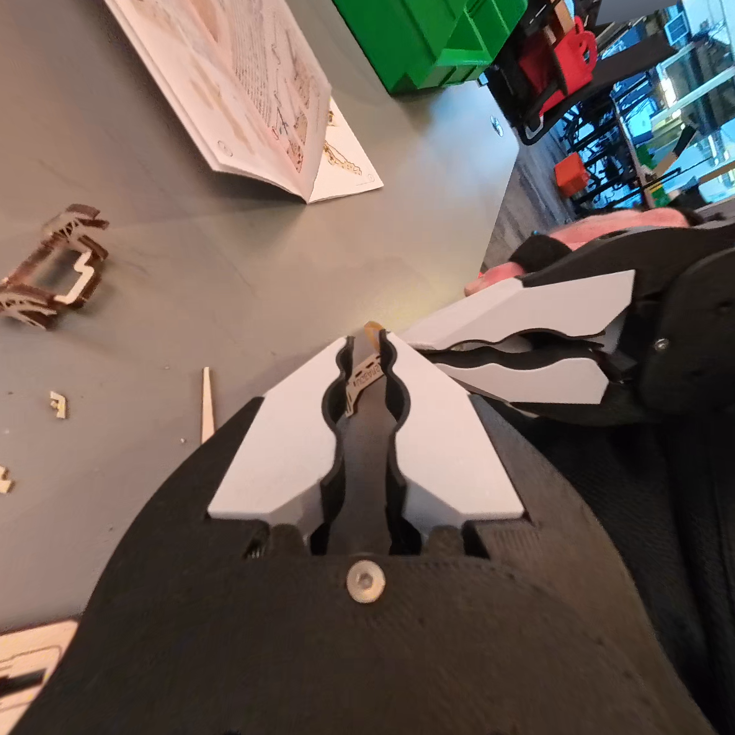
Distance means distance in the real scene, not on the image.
Question: Any idea how far the spot at pixel (61,536) is from the spot at pixel (283,590)?
Answer: approximately 9.8 cm

Question: Can you tell how far the spot at pixel (530,446) is from the camera?
Answer: approximately 7.8 cm

Question: With the spot at pixel (177,47) as zero, what's the depth of the spot at pixel (670,118)?
Answer: approximately 398.1 cm

Question: Give me the range from the camera to the spot at pixel (94,400).
Answer: approximately 11.0 cm

Question: Tell me the distance between the spot at pixel (628,413) and the spot at pixel (530,446).
Answer: approximately 10.7 cm

Question: Camera distance of the spot at pixel (61,536)?
Answer: approximately 9.7 cm

Question: Is the separation between the spot at pixel (628,413) and the camera under 20 cm?
Answer: yes

